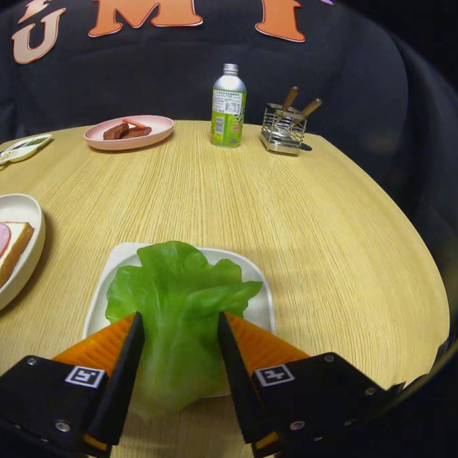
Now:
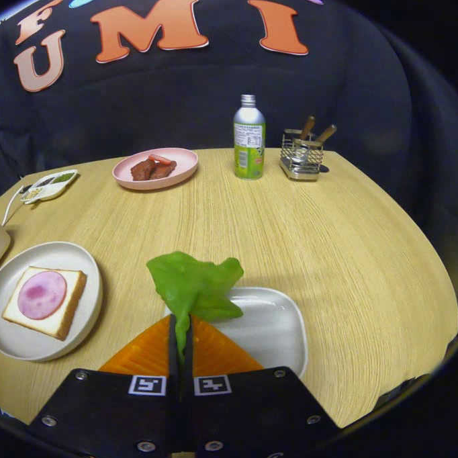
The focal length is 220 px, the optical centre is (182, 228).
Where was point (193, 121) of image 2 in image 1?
[176, 93]
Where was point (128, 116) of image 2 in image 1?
[111, 85]
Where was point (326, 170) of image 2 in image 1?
[309, 149]
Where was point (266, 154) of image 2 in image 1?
[246, 128]
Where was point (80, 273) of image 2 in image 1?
[27, 225]
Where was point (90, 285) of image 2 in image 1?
[34, 237]
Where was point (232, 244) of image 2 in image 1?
[194, 203]
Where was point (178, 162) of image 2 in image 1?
[154, 128]
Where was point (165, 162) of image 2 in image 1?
[140, 127]
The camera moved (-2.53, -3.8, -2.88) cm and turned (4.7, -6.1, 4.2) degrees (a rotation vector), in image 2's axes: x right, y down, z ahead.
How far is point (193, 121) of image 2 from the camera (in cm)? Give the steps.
Match in image 1: (176, 93)
Lens distortion: too large to triangulate
Estimated depth ~ 61.6 cm
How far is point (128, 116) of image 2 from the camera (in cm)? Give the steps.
Match in image 1: (111, 85)
Lens distortion: too large to triangulate
Estimated depth ~ 63.4 cm
